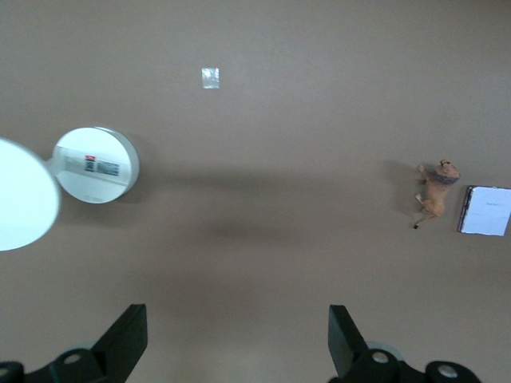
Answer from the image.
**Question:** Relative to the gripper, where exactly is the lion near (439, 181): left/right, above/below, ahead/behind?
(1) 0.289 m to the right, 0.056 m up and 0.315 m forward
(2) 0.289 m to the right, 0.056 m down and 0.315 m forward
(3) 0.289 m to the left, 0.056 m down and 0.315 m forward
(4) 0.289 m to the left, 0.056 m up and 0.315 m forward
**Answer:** (1) 0.289 m to the right, 0.056 m up and 0.315 m forward

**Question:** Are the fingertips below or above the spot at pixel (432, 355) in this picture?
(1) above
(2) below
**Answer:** (1) above

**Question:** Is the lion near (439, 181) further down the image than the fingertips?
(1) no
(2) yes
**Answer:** (1) no

